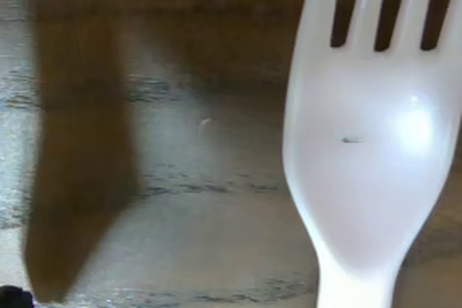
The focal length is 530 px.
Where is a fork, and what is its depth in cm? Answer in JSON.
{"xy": [375, 101], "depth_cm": 7.7}
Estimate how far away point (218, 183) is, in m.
0.089
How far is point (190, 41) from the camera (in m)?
0.077
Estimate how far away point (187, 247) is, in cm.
9.6
